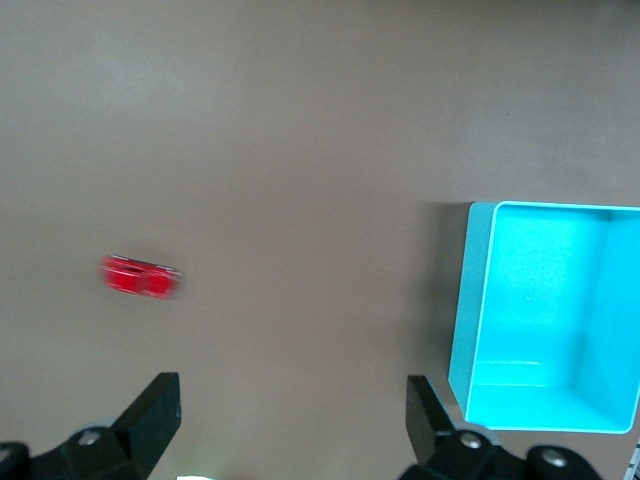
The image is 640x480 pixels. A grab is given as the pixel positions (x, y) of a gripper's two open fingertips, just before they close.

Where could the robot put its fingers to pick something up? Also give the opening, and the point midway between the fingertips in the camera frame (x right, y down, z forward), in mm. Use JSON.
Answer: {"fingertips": [[135, 296], [147, 259]], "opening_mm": 63, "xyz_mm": [-273, 55, 581]}

